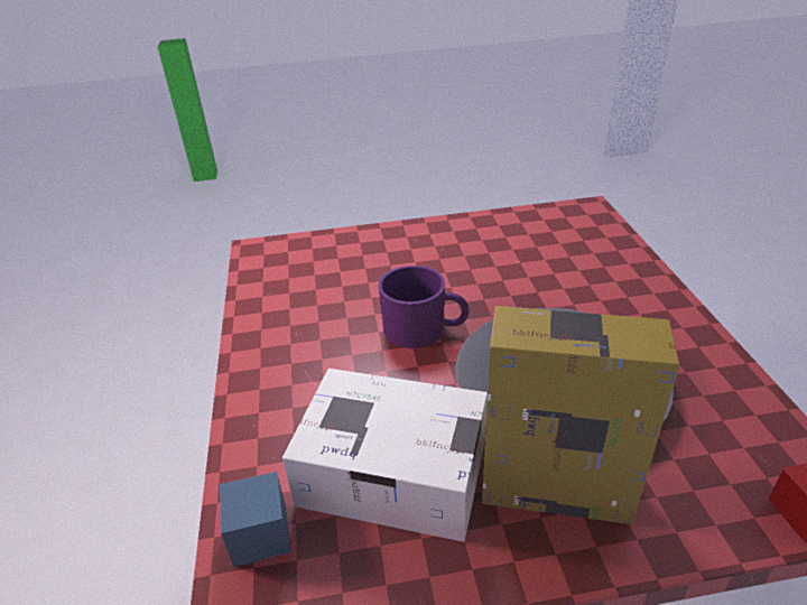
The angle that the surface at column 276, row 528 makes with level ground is 90°.
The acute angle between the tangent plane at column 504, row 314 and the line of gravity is 90°.
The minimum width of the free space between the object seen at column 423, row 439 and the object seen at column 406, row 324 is 13.1 cm.
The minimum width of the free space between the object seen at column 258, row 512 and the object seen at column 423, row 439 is 0.8 cm.
